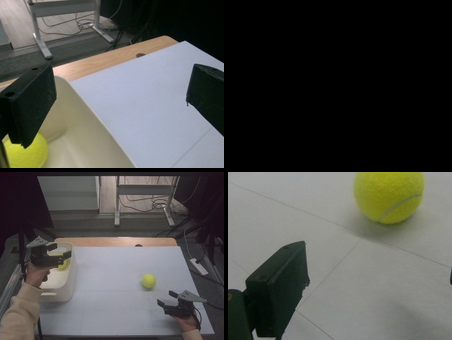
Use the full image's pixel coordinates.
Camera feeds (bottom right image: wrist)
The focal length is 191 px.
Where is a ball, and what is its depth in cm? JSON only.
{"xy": [388, 186], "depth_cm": 15.4}
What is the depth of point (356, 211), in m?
0.22
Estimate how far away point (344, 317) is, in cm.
13.4
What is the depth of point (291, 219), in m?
0.22
